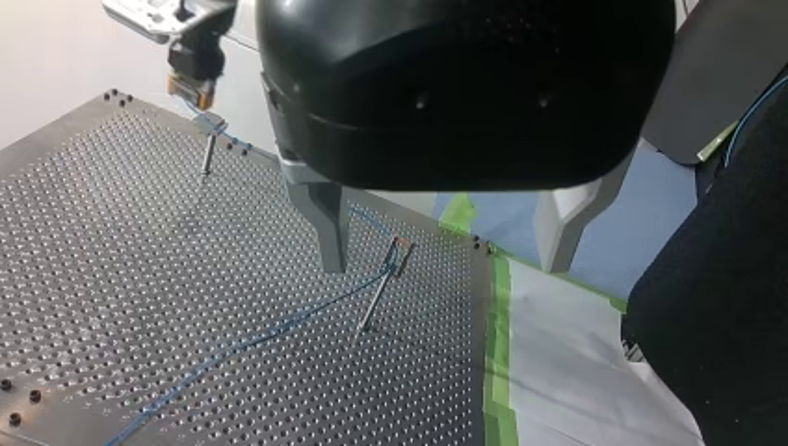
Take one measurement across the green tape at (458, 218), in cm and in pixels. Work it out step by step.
True span ≈ 6.5 cm
Opposite edges: (446, 207), (474, 218)
Apparent span = √((474 - 446)² + (218 - 207)²) = 30 px
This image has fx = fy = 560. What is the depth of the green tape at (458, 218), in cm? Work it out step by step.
Depth = focal length × true span / apparent span = 560 × 6.5 / 30 = 121.3 cm
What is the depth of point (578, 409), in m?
0.883
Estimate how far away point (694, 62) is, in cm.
146.4
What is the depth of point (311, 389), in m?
0.704
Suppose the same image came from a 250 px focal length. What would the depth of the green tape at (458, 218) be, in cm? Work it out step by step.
Depth = focal length × true span / apparent span = 250 × 6.5 / 30 = 54.2 cm
